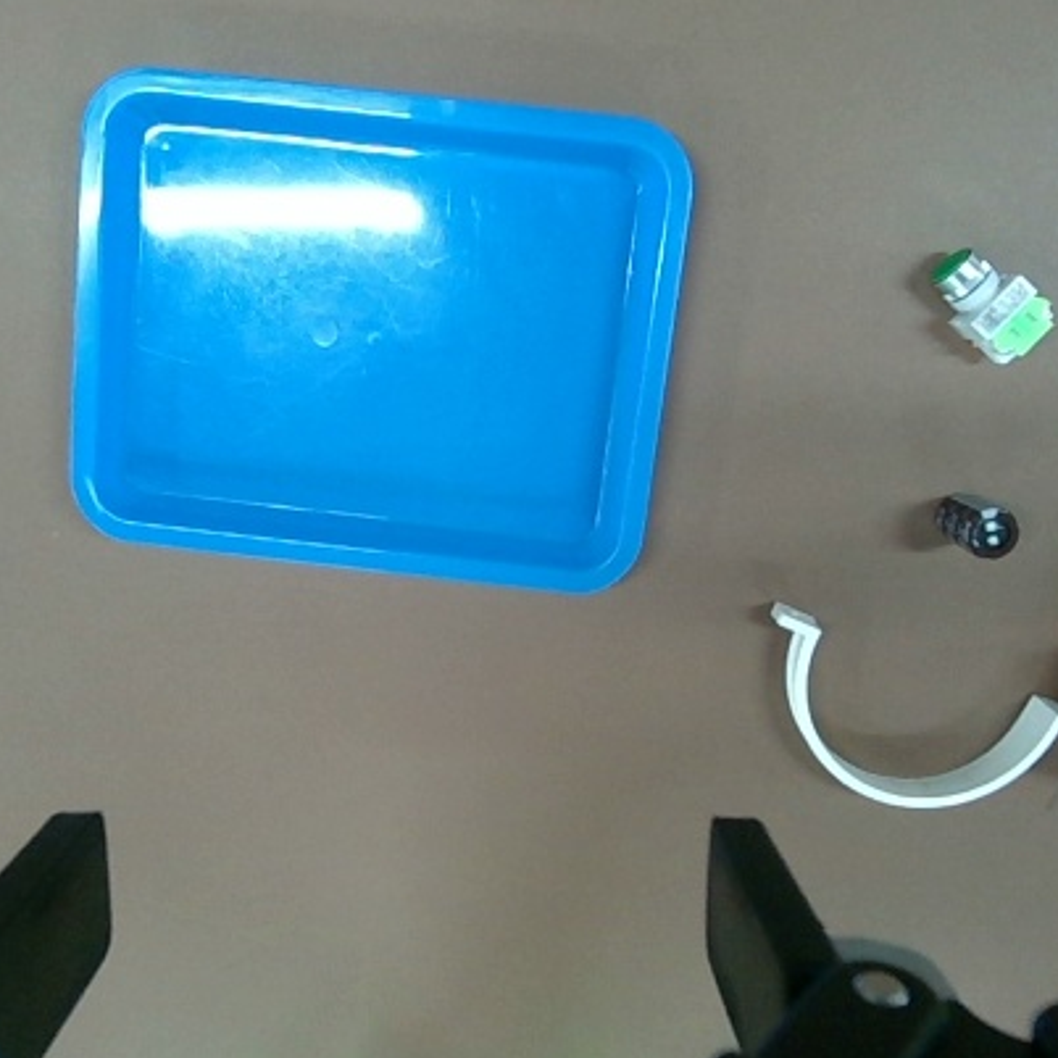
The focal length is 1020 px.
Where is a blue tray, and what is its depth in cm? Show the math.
Location: (125, 351)
Edge pixels: (76, 295), (670, 364)
Apparent span = sqrt((670 - 76)^2 + (364 - 295)^2) = 598 px
True span: about 33.5 cm
Depth = focal length * true span / apparent span = 1020 * 33.5 / 598 = 57.1 cm
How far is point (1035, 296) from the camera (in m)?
0.548
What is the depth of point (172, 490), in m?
0.616
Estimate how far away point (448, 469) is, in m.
0.608
